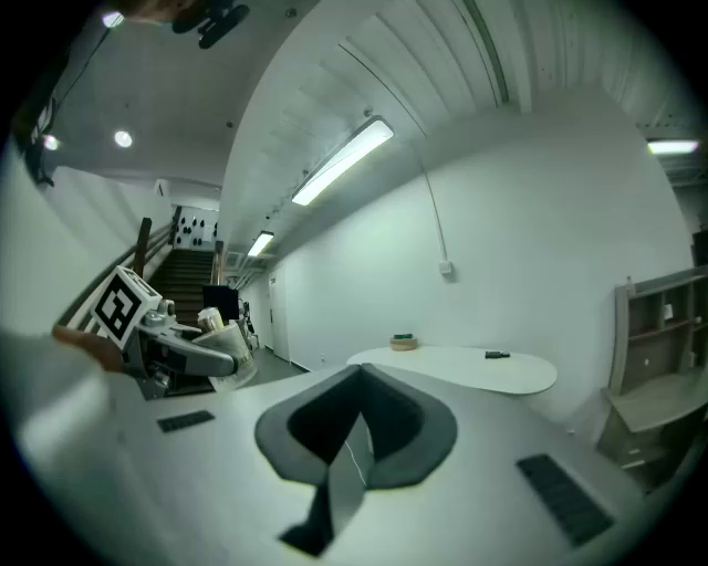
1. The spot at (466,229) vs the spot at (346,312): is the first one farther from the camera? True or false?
false
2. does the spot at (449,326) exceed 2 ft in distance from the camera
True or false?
true
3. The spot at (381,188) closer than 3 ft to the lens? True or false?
false
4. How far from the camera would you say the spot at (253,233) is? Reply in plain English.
That's 9.7 ft.
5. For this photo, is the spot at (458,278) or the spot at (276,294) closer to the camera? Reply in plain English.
The spot at (458,278), by the look of it.
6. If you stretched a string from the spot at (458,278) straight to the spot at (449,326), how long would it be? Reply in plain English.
Somewhere around 1.2 ft.
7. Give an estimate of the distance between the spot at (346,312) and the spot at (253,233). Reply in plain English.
roughly 8.5 ft
